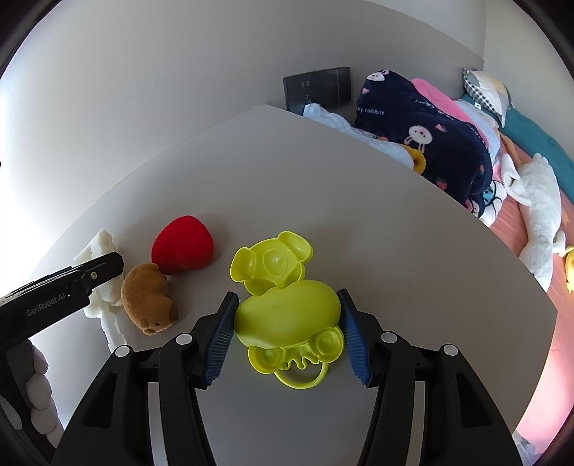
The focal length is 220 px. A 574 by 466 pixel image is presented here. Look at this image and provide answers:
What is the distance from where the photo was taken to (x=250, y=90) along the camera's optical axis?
287mm

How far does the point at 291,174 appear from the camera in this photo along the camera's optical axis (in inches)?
7.69

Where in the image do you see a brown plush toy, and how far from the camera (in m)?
[147, 298], 0.112 m

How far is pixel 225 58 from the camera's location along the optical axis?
224mm

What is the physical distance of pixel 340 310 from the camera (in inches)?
4.07

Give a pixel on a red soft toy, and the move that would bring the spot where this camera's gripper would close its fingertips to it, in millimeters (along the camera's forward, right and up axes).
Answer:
(181, 247), offset (7, -72, 32)

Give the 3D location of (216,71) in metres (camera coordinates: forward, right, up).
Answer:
(0.232, -0.100, 0.241)

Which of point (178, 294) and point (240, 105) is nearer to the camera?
point (178, 294)

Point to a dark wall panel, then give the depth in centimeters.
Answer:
[318,86], 34.1 centimeters

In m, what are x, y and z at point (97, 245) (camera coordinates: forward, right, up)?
(0.142, -0.168, -0.004)

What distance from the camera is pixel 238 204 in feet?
0.594

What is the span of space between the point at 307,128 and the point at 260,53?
0.165 metres

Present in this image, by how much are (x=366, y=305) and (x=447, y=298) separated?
0.196 ft

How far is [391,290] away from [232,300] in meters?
0.095

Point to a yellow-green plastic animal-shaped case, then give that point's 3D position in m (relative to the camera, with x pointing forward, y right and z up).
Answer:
[287, 315], at (0.094, 0.000, -0.033)

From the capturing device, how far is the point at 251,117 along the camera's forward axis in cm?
28.4

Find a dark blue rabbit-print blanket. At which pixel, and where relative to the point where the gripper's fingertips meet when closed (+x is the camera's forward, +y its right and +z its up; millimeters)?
(431, 136), offset (143, 234, 206)

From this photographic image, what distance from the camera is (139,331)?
124 millimetres

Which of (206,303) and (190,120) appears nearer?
(206,303)

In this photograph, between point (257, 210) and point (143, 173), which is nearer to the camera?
point (257, 210)

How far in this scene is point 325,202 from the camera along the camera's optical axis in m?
0.171

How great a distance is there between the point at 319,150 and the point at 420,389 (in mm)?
224

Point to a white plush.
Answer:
(538, 201)
